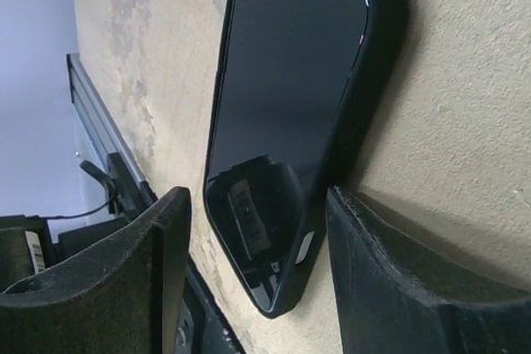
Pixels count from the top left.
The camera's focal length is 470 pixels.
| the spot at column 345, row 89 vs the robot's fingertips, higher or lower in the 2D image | Higher. |
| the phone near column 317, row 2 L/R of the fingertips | Right. |
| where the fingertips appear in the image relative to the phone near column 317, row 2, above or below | Below. |
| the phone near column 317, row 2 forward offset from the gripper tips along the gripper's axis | 0.031 metres. |
